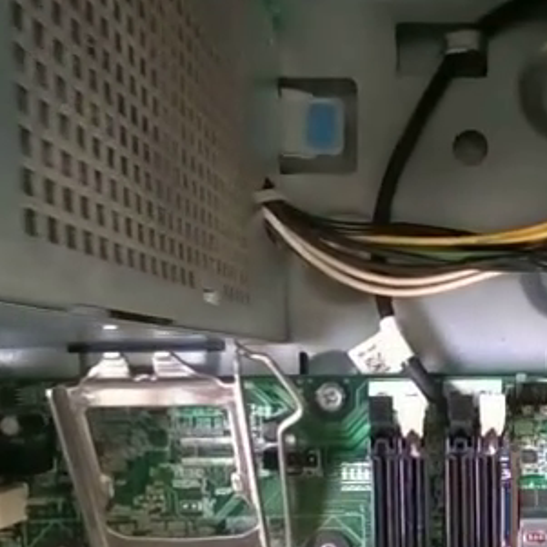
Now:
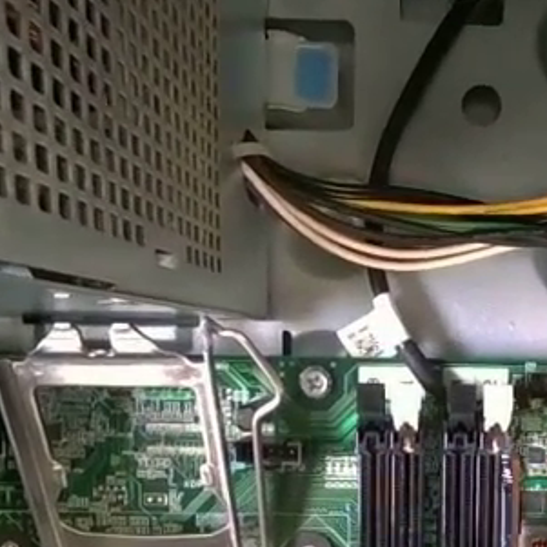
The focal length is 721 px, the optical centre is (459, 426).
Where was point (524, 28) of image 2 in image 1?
[506, 78]
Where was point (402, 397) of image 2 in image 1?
[408, 407]
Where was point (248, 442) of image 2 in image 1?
[273, 452]
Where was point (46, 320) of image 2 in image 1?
[90, 349]
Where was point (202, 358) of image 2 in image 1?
[233, 379]
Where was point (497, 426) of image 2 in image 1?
[492, 430]
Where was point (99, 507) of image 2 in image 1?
[139, 515]
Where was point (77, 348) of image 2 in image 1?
[124, 373]
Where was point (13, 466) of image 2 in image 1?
[65, 479]
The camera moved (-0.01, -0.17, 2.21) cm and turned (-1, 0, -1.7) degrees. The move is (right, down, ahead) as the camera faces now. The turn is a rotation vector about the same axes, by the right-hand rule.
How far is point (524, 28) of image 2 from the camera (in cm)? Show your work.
Match in image 1: (506, 78)
Lens distortion: small
Corrected for the turn = (506, 78) rotated by (1, 0, 1.7) degrees = (517, 64)
Parallax in y = 64 - 28 = 36 px
Pixels from centre = 64 - 426 = -362 px
Depth = (focal length · move down - pixels from centre · move ahead) / parallax = (721 · (-0.17) - (-362) · 2.21) / 36 = (-122.57 - (-800.02)) / 36 = 677.45 / 36 = 18.8 cm
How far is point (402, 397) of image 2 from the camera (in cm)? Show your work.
Match in image 1: (408, 407)
Lens distortion: small
Corrected for the turn = (408, 407) rotated by (1, 0, 1.7) degrees = (409, 393)
Parallax in x = 409 - 402 = 7 px, too small to triangulate
Depth ≈ 16.4 cm
